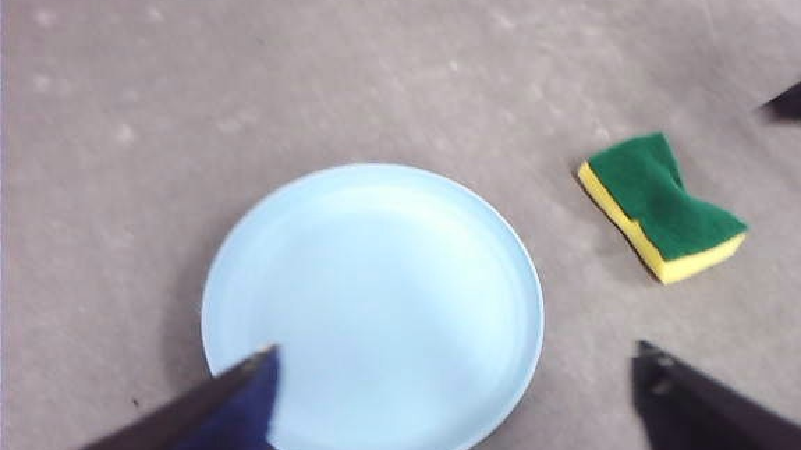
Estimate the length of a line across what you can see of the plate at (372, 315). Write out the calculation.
Real size ~ 19.9 cm
Edge pixels: (272, 194), (479, 440)
Size in pixels = sqrt((479 - 272)**2 + (440 - 194)**2) = 322 px
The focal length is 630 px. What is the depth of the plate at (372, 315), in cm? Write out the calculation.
Depth = focal length * real size / size in pixels = 630 * 19.9 / 322 = 38.9 cm
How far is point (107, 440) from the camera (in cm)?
9.1
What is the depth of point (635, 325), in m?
0.415
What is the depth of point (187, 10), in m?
0.520
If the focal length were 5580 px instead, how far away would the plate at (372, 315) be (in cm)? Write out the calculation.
Depth = focal length * real size / size in pixels = 5580 * 19.9 / 322 = 344.9 cm
